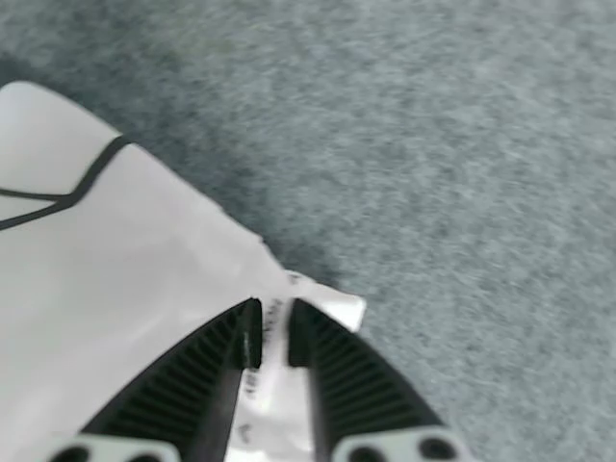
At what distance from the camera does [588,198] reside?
0.555 feet

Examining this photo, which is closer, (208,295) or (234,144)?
(208,295)

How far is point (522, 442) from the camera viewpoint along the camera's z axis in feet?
0.53

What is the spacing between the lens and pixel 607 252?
0.553 ft

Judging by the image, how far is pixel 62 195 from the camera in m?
0.15

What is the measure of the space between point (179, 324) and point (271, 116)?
80 mm

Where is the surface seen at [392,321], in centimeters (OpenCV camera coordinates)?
(3.3, 3.5, 16.0)

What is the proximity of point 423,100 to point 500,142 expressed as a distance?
1.33 inches

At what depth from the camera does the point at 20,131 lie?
147 millimetres

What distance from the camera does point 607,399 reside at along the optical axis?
6.49 inches

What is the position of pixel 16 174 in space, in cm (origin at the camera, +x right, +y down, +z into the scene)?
(-9.5, -1.7, 14.7)

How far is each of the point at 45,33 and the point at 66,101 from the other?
0.105 feet

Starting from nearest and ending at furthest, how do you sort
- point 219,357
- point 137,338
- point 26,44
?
point 219,357, point 137,338, point 26,44

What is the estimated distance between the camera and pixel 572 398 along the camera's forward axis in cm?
16.4

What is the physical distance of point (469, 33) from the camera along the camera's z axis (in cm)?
17.0

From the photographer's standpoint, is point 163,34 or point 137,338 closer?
point 137,338

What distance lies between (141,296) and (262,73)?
0.09 m

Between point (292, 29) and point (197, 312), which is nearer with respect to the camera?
point (197, 312)

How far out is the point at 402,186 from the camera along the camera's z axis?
16.4 centimetres

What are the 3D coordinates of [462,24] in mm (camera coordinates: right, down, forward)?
(63, -78, 170)

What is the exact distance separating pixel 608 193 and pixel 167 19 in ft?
0.59

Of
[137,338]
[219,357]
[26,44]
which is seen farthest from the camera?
[26,44]

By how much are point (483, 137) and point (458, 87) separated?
0.071ft
